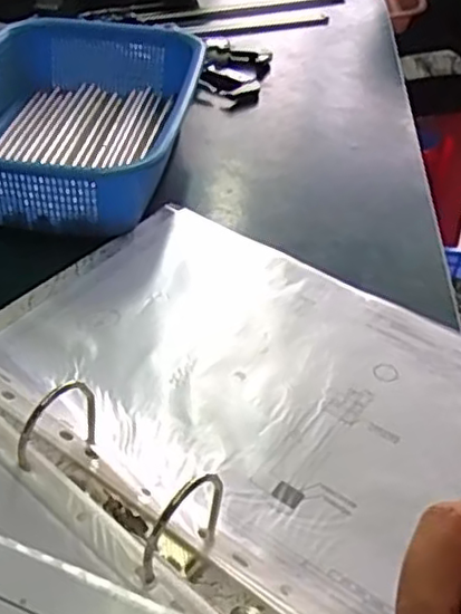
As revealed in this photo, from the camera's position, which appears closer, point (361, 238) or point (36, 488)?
point (36, 488)

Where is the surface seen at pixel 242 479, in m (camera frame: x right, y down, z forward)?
(0.005, 0.091, 0.390)

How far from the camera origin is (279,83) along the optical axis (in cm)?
79.4

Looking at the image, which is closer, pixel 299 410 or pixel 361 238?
pixel 299 410

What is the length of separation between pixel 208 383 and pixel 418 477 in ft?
0.41

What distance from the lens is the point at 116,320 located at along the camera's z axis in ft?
1.56

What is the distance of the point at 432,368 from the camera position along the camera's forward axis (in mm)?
470

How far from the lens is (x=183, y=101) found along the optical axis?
1.944 ft

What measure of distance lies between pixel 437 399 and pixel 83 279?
24.4cm

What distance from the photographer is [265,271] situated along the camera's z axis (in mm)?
530

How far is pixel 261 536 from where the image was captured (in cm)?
36.5

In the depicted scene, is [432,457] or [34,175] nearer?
[432,457]

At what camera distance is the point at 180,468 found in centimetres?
38.8

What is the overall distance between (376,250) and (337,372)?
0.490 feet

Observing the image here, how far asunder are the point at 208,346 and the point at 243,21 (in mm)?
601

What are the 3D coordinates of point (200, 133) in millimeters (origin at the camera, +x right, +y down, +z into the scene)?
(-30, -167, 694)

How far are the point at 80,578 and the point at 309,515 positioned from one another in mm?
144

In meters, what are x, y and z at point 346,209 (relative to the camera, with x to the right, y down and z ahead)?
(0.094, -0.082, 0.615)

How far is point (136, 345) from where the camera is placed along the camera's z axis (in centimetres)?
46.1

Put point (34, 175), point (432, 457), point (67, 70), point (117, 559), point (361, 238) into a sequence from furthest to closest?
1. point (67, 70)
2. point (361, 238)
3. point (34, 175)
4. point (432, 457)
5. point (117, 559)

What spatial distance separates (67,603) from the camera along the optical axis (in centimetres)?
26.6

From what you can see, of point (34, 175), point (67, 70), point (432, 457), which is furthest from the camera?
point (67, 70)

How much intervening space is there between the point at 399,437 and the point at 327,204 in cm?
25.0
